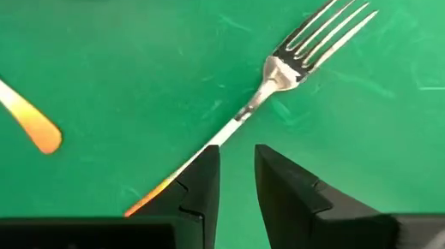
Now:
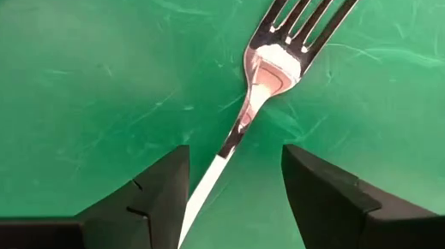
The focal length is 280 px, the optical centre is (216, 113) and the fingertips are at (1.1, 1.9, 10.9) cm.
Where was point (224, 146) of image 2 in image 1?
[238, 115]
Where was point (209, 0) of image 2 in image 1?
[252, 22]
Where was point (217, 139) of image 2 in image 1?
[235, 109]
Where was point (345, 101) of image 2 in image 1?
[323, 106]
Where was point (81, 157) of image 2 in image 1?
[148, 102]
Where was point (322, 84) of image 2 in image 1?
[311, 91]
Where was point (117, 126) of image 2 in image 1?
[175, 87]
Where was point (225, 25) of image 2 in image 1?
[258, 39]
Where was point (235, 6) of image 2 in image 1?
[267, 29]
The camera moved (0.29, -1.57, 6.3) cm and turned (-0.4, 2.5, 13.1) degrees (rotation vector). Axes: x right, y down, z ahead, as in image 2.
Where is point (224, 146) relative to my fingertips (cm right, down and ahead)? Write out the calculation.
In image 1: (238, 115)
Lens distortion: small
With the camera's turn undone = (238, 115) rotated by (0.4, -2.5, -13.1) degrees = (226, 109)
Parallax in y = 109 − 146 = -37 px
Pixels from centre = 109 − 113 = -4 px
Depth = (focal length × move down − pixels from centre × move ahead) ÷ parallax = (280 × (-1.57) − (-4) × 6.3) ÷ (-37) = (-439.6 − (-25.2)) ÷ (-37) = -414.4 ÷ (-37) = 11.2 cm
Right of the camera = (x − centre x) × depth ÷ focal length = (224 − 216) × 11.2 ÷ 280 = 0.3 cm
Down from the camera = (y − centre y) × depth ÷ focal length = (146 − 113) × 11.2 ÷ 280 = 1.3 cm
Offset = (right, down, depth) − fingertips = (0.3, 1.3, 11.2) − (1.1, 1.9, 10.9) = (-0.8, -0.6, 0.3) cm
Between the fingers? yes
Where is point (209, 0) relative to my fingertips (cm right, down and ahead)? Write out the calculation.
In image 1: (252, 22)
Lens distortion: small
With the camera's turn undone = (252, 22) rotated by (0.4, -2.5, -13.1) degrees = (218, 16)
Parallax in y = 16 − 0 = 16 px
Pixels from centre = 16 − 113 = -97 px
Depth = (focal length × move down − pixels from centre × move ahead) ÷ parallax = (280 × (-1.57) − (-97) × 6.3) ÷ 16 = (-439.6 − (-611.1)) ÷ 16 = 171.5 ÷ 16 = 10.7 cm
Right of the camera = (x − centre x) × depth ÷ focal length = (209 − 216) × 10.7 ÷ 280 = -0.3 cm
Down from the camera = (y − centre y) × depth ÷ focal length = (0 − 113) × 10.7 ÷ 280 = -4.3 cm
Offset = (right, down, depth) − fingertips = (-0.3, -4.3, 10.7) − (1.1, 1.9, 10.9) = (-1.4, -6.2, -0.2) cm
Between the fingers? no
